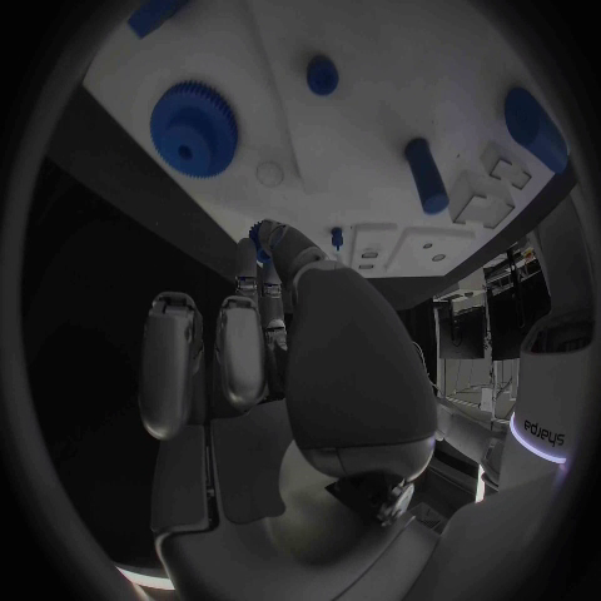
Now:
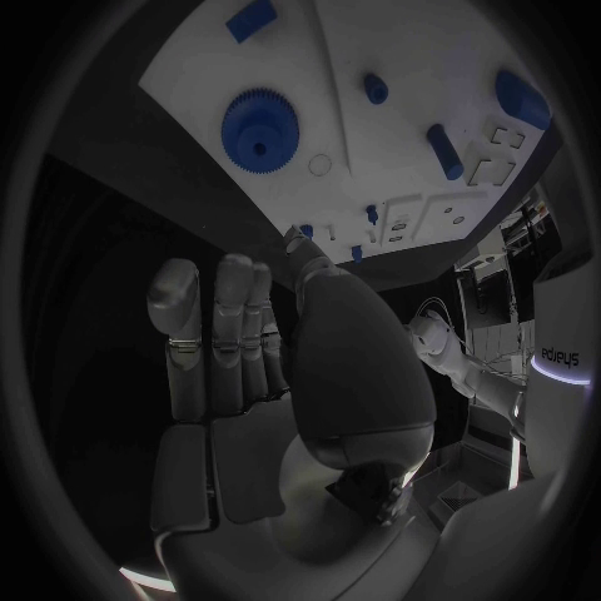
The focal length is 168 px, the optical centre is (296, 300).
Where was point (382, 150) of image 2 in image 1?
[343, 163]
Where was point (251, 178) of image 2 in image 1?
[194, 181]
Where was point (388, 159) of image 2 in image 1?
[352, 176]
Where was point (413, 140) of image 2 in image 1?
[386, 155]
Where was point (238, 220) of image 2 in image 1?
[189, 223]
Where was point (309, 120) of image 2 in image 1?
[251, 119]
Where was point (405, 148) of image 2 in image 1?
[374, 164]
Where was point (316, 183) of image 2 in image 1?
[266, 194]
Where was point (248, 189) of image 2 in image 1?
[193, 193]
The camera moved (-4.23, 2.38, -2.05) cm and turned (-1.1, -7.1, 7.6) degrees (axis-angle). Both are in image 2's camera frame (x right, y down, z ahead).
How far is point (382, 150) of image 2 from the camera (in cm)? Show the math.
Match in image 1: (343, 163)
Lens distortion: too large to triangulate
Depth ≈ 11.6 cm
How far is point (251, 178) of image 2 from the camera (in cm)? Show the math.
Match in image 1: (194, 181)
Lens distortion: too large to triangulate
Depth ≈ 15.3 cm
